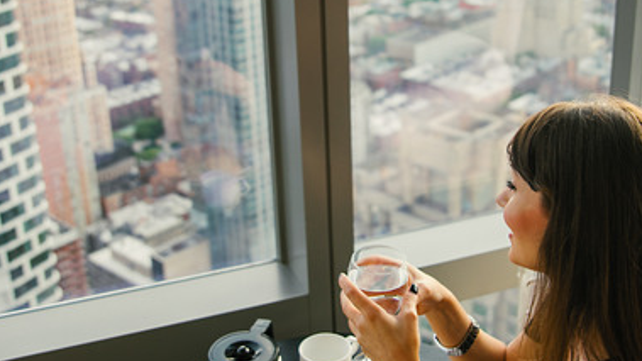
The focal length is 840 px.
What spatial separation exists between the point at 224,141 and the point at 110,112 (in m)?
0.26

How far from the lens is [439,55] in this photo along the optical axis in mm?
2091

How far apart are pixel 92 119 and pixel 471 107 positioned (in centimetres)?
96

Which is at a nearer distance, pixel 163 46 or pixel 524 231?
pixel 524 231

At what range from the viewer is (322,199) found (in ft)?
5.98

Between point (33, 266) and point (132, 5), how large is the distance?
0.60 metres

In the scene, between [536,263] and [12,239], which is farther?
[12,239]

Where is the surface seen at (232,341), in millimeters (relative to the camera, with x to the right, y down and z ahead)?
(-163, 299, 1564)

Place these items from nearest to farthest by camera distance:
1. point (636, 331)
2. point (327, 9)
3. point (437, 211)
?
point (636, 331)
point (327, 9)
point (437, 211)

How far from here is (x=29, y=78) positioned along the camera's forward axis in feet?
5.66

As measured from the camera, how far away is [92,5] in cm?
173

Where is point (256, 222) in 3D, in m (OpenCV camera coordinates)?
(-0.15, 0.10, 1.98)

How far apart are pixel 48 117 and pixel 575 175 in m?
1.12

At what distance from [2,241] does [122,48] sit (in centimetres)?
48

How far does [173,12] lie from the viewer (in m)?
1.81

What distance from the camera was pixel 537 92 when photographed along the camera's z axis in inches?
88.0

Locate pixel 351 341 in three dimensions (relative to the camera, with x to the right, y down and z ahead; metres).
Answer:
(0.06, 0.31, 1.64)

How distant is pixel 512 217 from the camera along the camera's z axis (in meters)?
1.20

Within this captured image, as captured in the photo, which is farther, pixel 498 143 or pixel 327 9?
pixel 498 143

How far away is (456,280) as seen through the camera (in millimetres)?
2019

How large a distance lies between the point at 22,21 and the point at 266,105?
0.53m

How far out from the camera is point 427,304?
1.49 metres

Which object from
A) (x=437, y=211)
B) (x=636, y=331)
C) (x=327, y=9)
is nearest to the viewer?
(x=636, y=331)
